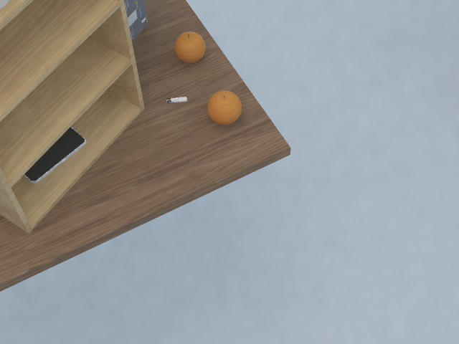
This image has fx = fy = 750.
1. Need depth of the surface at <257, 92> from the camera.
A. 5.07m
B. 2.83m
B. 2.83m
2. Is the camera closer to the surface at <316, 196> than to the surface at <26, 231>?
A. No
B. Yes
A. No
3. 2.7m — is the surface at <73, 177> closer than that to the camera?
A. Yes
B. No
A. Yes
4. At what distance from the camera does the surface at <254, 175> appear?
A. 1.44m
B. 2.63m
B. 2.63m
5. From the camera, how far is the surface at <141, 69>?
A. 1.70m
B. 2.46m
A. 1.70m
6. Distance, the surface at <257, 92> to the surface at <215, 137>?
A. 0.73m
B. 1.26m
B. 1.26m
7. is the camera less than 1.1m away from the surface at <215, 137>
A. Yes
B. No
B. No
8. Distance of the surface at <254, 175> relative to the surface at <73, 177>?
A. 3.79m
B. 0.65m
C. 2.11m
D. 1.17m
D. 1.17m
